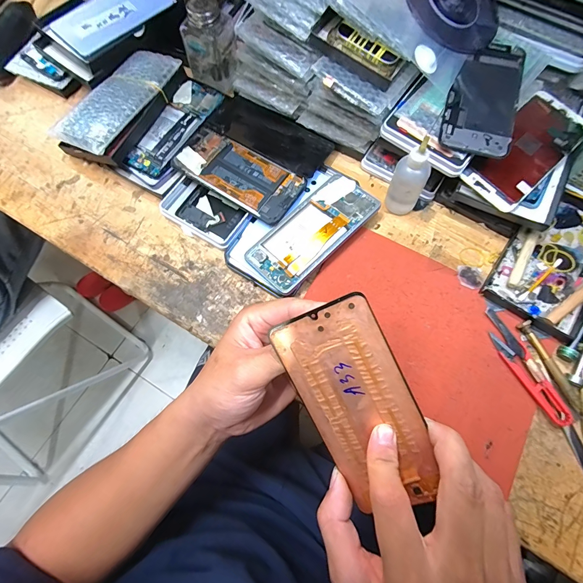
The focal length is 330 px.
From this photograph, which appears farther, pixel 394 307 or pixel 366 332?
pixel 394 307

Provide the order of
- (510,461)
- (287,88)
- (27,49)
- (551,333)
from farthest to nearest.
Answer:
(27,49), (287,88), (551,333), (510,461)

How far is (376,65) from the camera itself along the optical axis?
335 millimetres

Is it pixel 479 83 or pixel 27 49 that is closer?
pixel 479 83

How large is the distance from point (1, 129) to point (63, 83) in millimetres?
103

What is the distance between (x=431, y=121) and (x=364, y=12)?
0.399 ft

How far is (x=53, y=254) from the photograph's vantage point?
3.429ft

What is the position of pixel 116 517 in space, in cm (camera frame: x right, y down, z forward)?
(-14.7, 19.0, 28.0)

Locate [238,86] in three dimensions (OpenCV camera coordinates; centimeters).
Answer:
(-6.8, -26.4, 42.9)

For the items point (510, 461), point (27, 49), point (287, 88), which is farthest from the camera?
point (27, 49)

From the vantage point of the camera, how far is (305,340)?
0.219 m

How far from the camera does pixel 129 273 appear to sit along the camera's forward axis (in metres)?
0.383

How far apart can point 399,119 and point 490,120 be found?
9.1 cm

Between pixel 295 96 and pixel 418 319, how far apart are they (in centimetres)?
30.7

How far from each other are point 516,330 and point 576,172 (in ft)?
0.682

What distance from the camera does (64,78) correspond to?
0.451 m

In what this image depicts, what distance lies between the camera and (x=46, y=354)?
101.3cm

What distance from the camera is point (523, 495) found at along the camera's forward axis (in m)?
0.308

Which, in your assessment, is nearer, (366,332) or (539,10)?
(366,332)

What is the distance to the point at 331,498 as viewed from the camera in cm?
22.9

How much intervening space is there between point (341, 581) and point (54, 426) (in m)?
1.046

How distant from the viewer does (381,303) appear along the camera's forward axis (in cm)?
36.5

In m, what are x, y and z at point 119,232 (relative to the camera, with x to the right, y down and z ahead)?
(-0.206, -0.070, 0.399)
